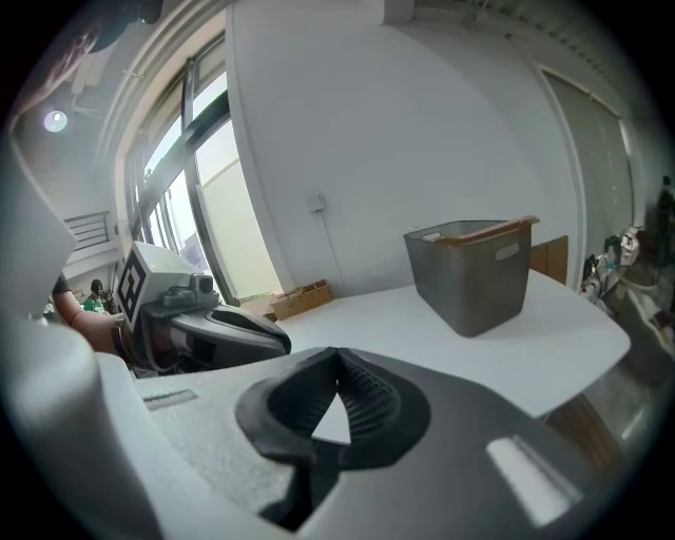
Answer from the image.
**Question:** The container at (476, 277) and the point at (387, 220): how much farther off is the second one? Give it in centimetres. Digits only.
**Answer:** 49.8

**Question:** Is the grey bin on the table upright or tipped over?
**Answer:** Upright

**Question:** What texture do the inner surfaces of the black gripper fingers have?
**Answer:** Ridged

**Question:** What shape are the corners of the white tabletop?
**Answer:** The corners of the white tabletop are rounded.

